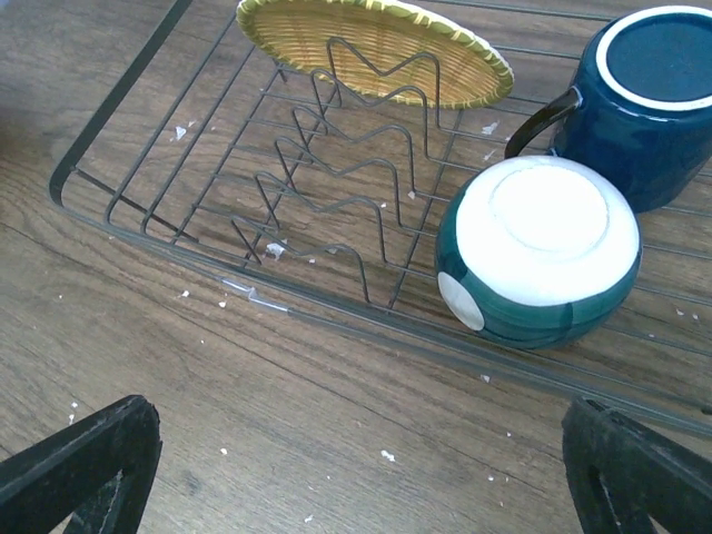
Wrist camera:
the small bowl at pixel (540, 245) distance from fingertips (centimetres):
15.6
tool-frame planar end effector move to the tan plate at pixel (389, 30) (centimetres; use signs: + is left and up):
-1.7, +9.1
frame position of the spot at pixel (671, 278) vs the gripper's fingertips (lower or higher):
higher
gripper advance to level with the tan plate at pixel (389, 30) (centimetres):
22.9
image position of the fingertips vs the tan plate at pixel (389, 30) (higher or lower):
lower
